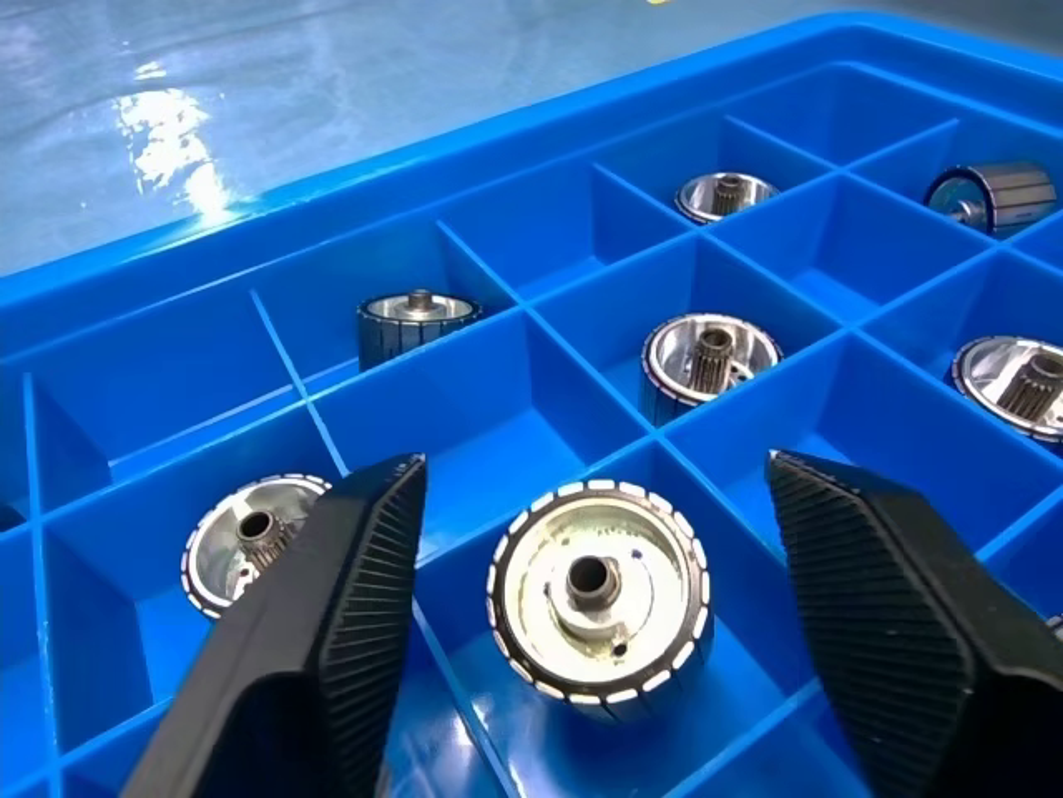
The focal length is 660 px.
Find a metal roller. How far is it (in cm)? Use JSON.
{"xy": [600, 605], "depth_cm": 11.3}
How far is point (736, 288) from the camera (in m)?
0.18
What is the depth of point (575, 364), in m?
0.16
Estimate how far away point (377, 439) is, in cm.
16.2
